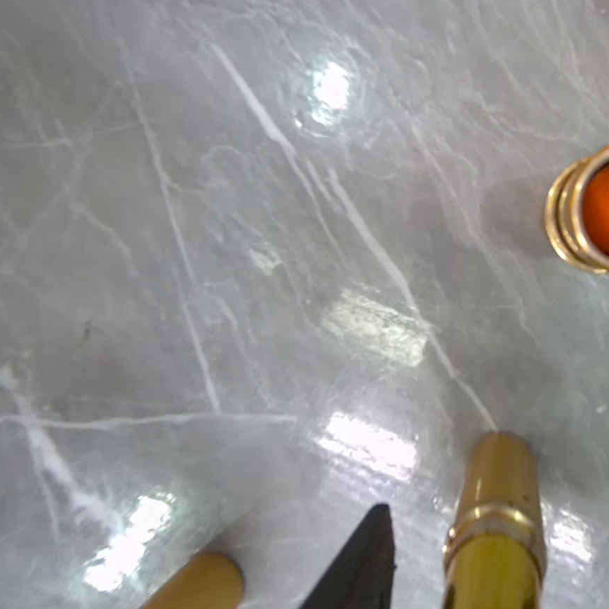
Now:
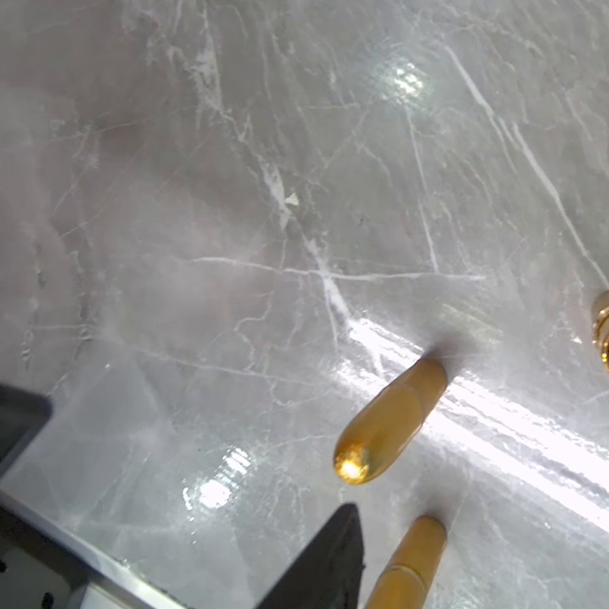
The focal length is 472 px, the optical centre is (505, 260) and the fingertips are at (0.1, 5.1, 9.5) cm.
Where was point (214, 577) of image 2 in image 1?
out of view
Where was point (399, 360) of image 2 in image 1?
[163, 555]
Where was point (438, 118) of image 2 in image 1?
[207, 163]
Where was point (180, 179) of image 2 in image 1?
out of view
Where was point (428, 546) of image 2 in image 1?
out of view
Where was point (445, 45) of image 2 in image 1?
[212, 43]
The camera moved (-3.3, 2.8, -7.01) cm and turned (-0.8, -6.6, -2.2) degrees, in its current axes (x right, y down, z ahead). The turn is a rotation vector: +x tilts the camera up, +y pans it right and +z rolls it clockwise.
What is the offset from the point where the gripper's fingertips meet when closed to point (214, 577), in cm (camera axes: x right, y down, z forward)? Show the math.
Same point in image 1: out of view, so can't triangulate
Estimated depth ≈ 23.0 cm
Right of the camera ≈ -14.2 cm
Down from the camera ≈ 14.4 cm
From the fingertips = (right, down, depth) - fingertips = (-14.2, 14.4, 23.0) - (0.1, 5.1, 9.5) = (-14.3, 9.3, 13.5) cm
Is that point where the fingertips would close? no
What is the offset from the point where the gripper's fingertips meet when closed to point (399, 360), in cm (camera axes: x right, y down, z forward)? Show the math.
Same point in image 1: (163, 555)
Lens distortion: small
Corrected for the turn = (163, 555) rotated by (0.8, 6.6, 2.2) degrees = (232, 514)
Disparity in x = 232 - 399 = -167 px
Pixels from centre = 232 - 505 = -273 px
Depth = (focal length * move right - pixels from centre * move ahead) / disparity = (472 * (-3.3) - (-273) * (-7.01)) / (-167) = (-1557.6 - 1913.73) / (-167) = -3471.33 / (-167) = 20.8 cm
Right of the camera ≈ -4.7 cm
Down from the camera ≈ 4.1 cm
From the fingertips = (right, down, depth) - fingertips = (-4.7, 4.1, 20.8) - (0.1, 5.1, 9.5) = (-4.8, -1.0, 11.3) cm
Is that point where the fingertips would close? no
